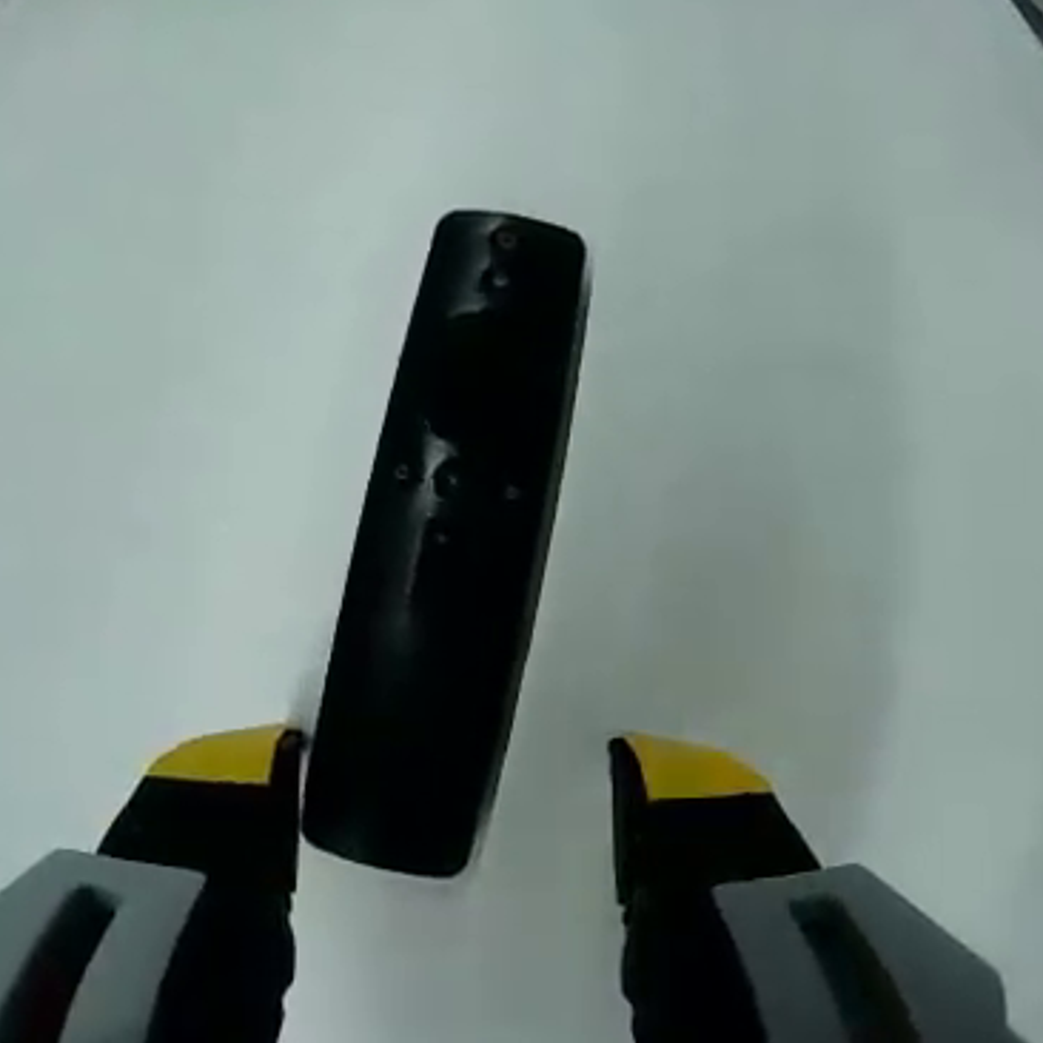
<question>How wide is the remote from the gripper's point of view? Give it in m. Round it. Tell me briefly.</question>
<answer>roughly 0.04 meters</answer>
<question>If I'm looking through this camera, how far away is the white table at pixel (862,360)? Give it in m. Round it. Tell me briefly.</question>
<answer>Around 0.14 meters.</answer>
